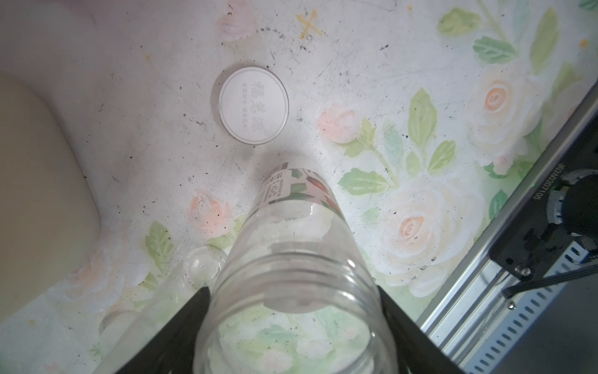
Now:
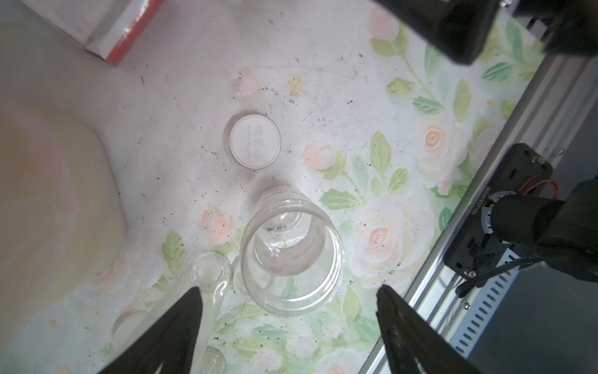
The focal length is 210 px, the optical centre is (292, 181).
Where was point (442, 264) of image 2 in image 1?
[487, 258]
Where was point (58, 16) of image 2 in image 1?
out of view
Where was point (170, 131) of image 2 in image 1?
[140, 94]
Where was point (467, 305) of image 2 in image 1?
[512, 304]
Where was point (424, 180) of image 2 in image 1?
[477, 156]
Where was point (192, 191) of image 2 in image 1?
[175, 173]
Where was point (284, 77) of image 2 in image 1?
[292, 10]
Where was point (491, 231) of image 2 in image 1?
[560, 221]
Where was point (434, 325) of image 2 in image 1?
[468, 326]
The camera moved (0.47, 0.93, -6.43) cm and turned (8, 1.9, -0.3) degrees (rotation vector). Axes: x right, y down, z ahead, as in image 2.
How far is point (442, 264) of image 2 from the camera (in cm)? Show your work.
Match in image 1: (487, 258)
Lens distortion: small
With the camera's turn undone = (487, 258) rotated by (-8, -1.9, 0.3) degrees = (486, 291)
Parallax in x = 486 - 442 = 44 px
Pixels from centre = 486 - 292 = 194 px
Depth = (focal length · move right - pixels from centre · move ahead) / parallax = (210 · 0.47 - 194 · (-6.43)) / 44 = (98.7 - (-1247.42)) / 44 = 1346.12 / 44 = 30.6 cm
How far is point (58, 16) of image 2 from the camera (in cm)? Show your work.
Match in image 1: out of view, so can't triangulate
Depth ≈ 20.8 cm
